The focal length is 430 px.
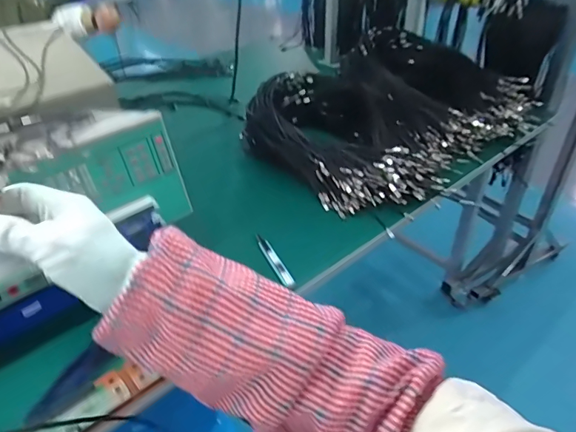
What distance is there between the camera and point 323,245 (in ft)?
2.931

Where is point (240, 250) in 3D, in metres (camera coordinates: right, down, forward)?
(-0.110, 0.081, 1.000)

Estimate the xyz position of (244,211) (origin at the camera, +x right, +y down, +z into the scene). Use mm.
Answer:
(-100, -9, 985)

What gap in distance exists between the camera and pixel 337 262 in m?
0.891

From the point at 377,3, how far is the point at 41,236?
151.2 centimetres

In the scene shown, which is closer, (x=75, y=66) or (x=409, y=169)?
(x=409, y=169)

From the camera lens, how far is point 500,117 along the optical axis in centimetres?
102.1

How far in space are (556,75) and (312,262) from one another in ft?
2.344

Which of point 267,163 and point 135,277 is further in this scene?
point 267,163

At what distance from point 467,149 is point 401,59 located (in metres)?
0.351

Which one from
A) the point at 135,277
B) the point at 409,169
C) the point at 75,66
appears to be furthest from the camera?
the point at 75,66

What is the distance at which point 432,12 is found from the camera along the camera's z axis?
1.315m

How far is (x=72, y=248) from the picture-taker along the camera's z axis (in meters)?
0.289

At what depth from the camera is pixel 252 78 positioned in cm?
170.8

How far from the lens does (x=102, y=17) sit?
1.280m

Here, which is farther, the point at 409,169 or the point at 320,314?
the point at 409,169

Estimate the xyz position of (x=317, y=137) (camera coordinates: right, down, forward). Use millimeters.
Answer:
(65, -176, 952)

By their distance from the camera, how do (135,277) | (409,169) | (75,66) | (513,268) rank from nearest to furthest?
(135,277)
(409,169)
(75,66)
(513,268)

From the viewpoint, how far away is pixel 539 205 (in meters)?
1.440

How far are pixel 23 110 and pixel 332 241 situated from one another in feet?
2.271

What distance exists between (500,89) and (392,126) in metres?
0.312

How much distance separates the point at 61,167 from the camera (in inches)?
22.51

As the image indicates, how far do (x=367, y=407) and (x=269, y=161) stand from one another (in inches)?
29.90
